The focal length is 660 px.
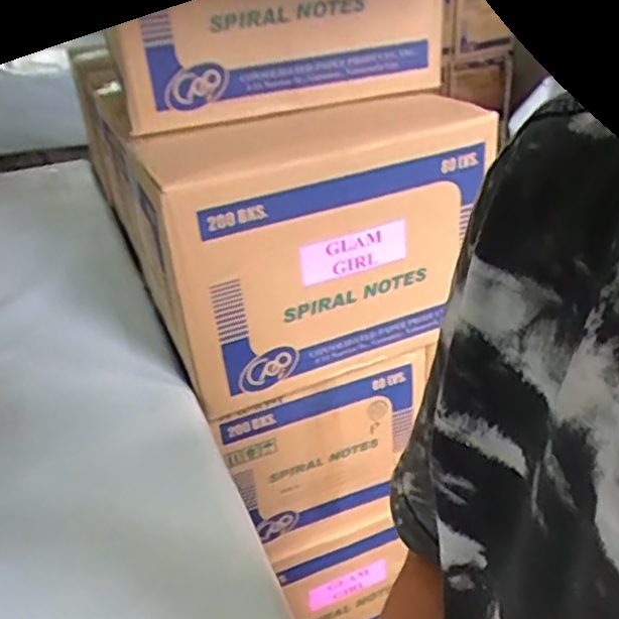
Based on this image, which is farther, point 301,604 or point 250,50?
point 301,604

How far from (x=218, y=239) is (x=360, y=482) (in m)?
0.470

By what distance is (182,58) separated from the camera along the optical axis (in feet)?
2.451

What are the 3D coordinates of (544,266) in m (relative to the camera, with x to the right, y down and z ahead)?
(0.081, -0.015, 0.228)

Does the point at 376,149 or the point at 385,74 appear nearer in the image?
the point at 376,149

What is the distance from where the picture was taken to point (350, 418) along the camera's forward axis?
91.6 cm

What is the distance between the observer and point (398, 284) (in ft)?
2.675

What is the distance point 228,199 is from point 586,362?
528mm

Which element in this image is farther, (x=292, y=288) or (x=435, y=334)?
(x=435, y=334)

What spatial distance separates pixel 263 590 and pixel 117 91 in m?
0.820

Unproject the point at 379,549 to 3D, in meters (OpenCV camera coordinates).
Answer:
(0.112, 0.386, 1.058)

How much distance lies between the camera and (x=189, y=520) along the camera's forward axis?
0.630 m

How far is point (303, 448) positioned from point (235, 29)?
54.0 cm

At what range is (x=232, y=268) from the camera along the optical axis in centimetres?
71.7

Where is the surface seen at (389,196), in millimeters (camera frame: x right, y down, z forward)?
(92, -131, 761)

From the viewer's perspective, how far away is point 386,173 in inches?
29.61

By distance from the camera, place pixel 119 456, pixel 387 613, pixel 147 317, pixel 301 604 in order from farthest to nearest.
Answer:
pixel 147 317 > pixel 301 604 > pixel 119 456 > pixel 387 613

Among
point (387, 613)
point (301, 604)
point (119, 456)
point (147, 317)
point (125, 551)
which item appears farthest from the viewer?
point (147, 317)

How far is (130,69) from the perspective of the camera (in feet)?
2.480

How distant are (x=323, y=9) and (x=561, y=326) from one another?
26.67 inches

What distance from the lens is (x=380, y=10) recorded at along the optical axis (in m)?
0.809

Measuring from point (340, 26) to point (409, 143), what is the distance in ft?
0.599

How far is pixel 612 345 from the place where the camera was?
0.653 feet
